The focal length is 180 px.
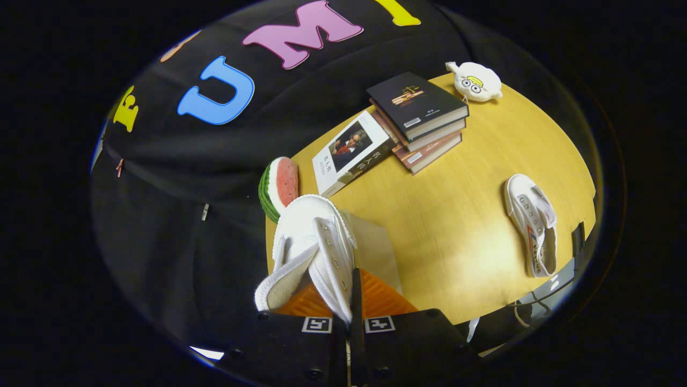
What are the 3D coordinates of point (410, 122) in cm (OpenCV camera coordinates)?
(12.7, -18.3, 31.2)

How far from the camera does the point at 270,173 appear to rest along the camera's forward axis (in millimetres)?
522

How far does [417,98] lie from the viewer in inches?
12.78

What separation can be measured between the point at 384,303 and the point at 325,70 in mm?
721

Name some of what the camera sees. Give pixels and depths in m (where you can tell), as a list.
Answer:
- leaning book (351,153): 0.456 m
- white shoe (314,241)
- table (456,215): 0.321 m
- book covers (416,105): 0.320 m
- small plush toy (475,81)
- watermelon slice (278,188): 0.503 m

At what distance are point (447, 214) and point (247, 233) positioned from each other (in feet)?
3.236

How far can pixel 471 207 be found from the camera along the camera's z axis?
0.305 meters

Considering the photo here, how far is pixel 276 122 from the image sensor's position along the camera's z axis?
0.608 meters

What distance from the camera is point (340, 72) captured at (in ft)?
1.585

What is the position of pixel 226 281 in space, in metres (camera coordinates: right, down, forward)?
(-0.668, 0.514, 0.695)

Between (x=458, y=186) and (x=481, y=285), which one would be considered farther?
(x=458, y=186)

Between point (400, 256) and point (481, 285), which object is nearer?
point (481, 285)

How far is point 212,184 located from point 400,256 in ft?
3.167

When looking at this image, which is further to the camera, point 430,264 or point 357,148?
point 357,148

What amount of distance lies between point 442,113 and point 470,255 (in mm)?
333

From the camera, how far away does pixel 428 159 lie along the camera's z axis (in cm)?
37.3

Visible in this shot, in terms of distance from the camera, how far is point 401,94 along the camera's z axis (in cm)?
35.7

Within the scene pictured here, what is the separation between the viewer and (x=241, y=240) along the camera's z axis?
85.0 centimetres
